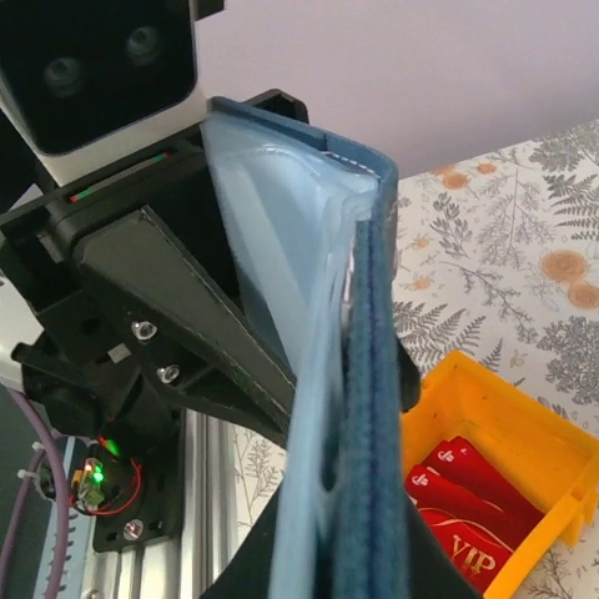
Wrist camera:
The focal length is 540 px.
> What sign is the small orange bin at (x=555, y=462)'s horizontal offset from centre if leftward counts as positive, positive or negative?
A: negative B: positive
A: negative
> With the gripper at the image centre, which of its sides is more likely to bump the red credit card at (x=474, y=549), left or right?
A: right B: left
A: right
